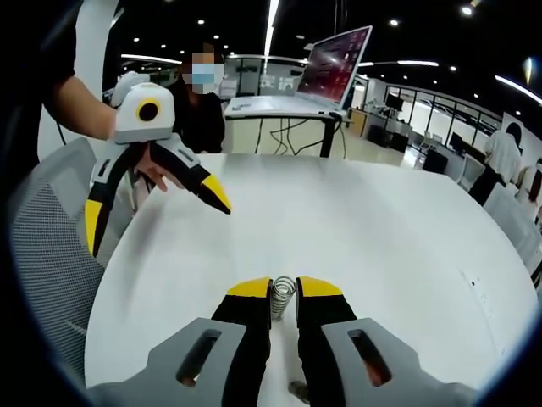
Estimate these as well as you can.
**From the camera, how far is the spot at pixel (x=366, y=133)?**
About 160 in

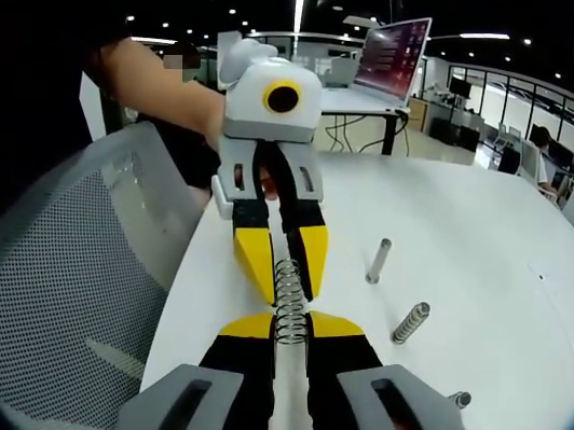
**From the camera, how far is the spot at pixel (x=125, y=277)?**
About 8 in

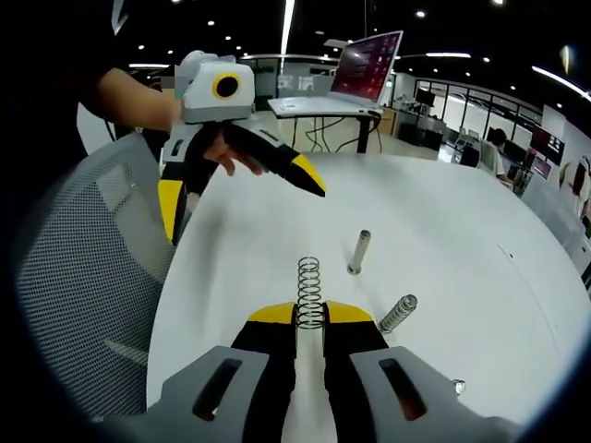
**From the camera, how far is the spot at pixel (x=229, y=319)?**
About 6 in

